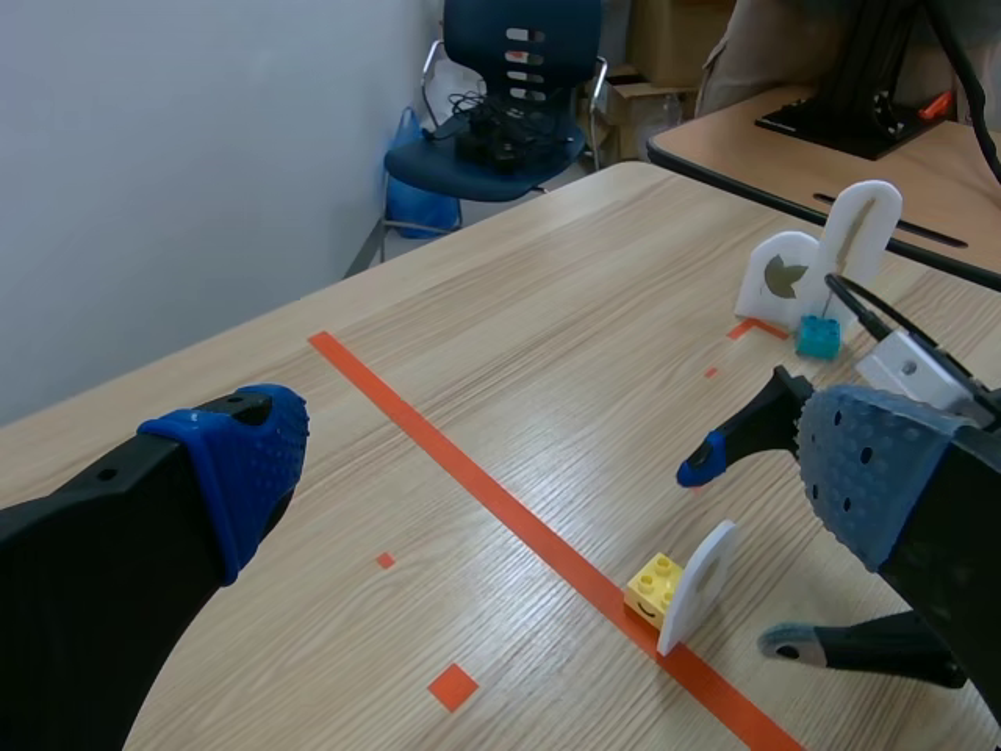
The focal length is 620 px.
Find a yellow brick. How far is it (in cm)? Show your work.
Position in the image: (651, 590)
Edge pixels: (640, 612), (674, 563)
Size in the image = √((674 − 640)² + (612 − 563)²) = 60 px
Actual size ≈ 3.4 cm
Depth = focal length × actual size / size in the image = 620 × 3.4 / 60 = 35.1 cm
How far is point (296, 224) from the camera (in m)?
1.486
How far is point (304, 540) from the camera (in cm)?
39.6
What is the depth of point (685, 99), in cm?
226.4
